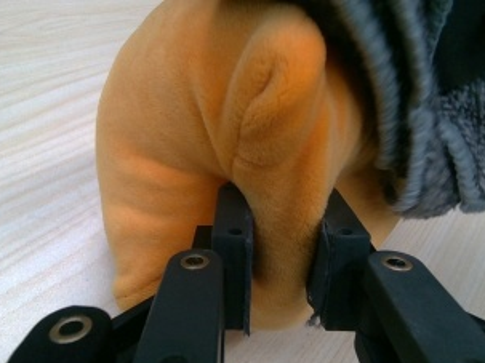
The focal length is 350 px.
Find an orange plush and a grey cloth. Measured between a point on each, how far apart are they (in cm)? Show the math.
Orange plush: at (234, 106), depth ≈ 7.3 cm
Grey cloth: at (477, 141), depth ≈ 9.3 cm
Offset across the image ≈ 6.5 cm
Depth offset = 9.3 − 7.3 = 2.0 cm
Distance = √(offset across the image² + depth offset²) = √(6.5² + 2.0²) = 6.8 cm
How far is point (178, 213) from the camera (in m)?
0.100
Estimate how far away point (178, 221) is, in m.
0.101
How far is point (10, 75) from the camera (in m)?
0.209
